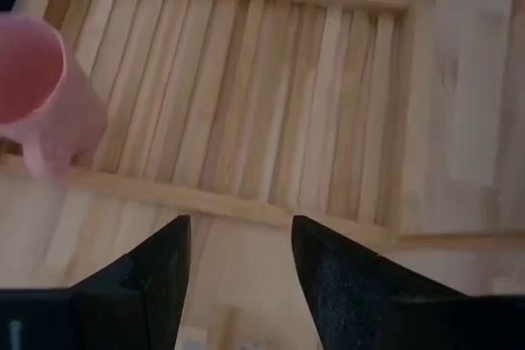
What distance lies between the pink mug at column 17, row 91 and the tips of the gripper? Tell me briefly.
Estimated at 25.0 centimeters.
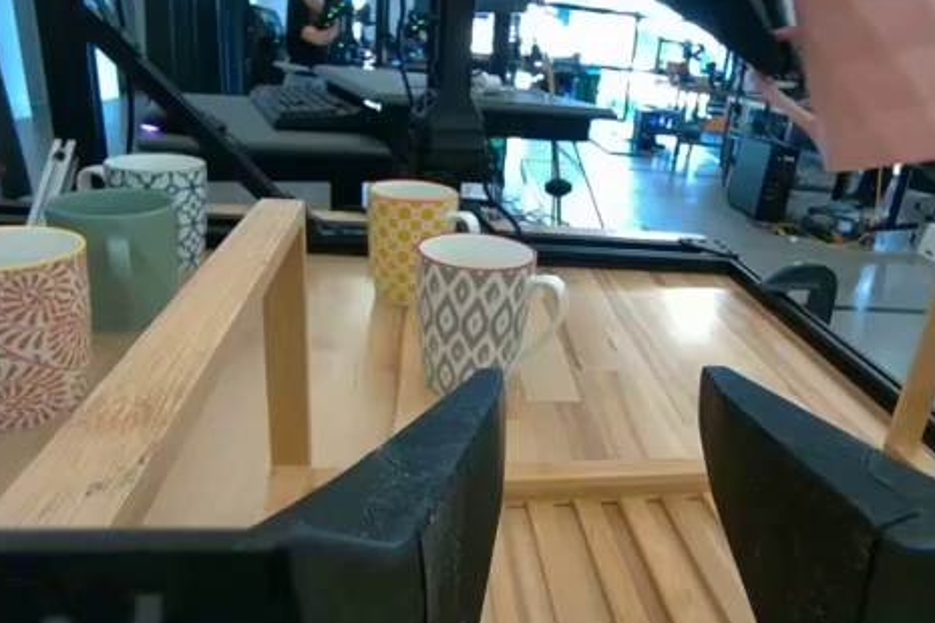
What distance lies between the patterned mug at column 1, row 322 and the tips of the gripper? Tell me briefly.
Estimated at 39.5 centimeters.
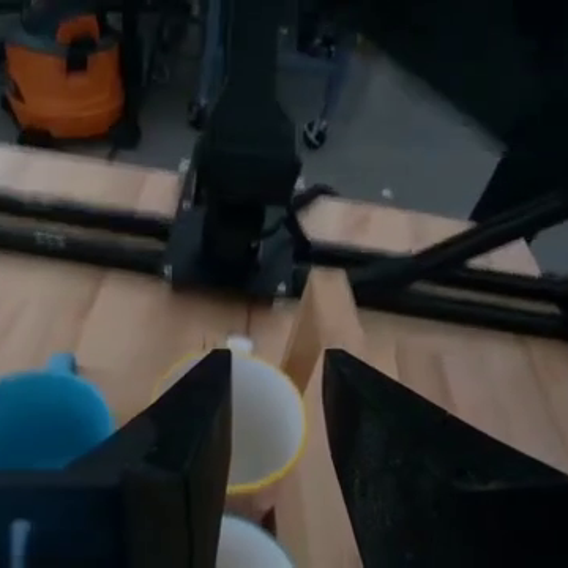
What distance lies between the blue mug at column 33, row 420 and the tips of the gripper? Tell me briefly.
Estimated at 21.3 centimeters.
